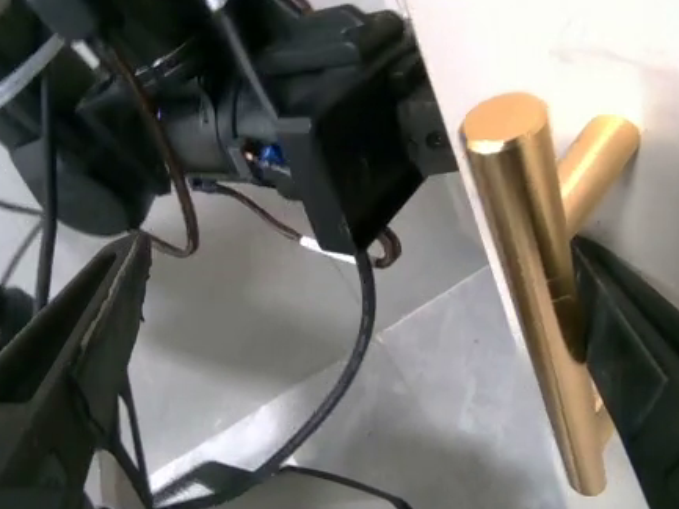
Next, the distance between the point at (x=369, y=375) and the point at (x=479, y=465). (Unit: centimetres)
about 24.7 centimeters
between the point at (x=137, y=32) and the point at (x=107, y=107) which is further from camera
the point at (x=107, y=107)
Compute the depth of the point at (x=257, y=320) in camera coordinates. (Unit: centimetres)
about 78.1 centimeters
hey which is further back, the point at (x=369, y=375) or the point at (x=479, y=465)
the point at (x=369, y=375)
Checking: how far is the point at (x=477, y=412) from my camera right now? (Unit: centimetres)
about 77.8 centimeters
From this vantage point, how far off is the point at (x=464, y=415)? (Unit: centimetres)
about 78.5 centimeters
What's the spatial distance between the point at (x=477, y=412) and the point at (x=137, y=32)? (Unit: centimetres)
about 72.7 centimeters
need distance the point at (x=257, y=320) to the point at (x=107, y=107)
(Unit: centimetres)
about 58.0 centimeters
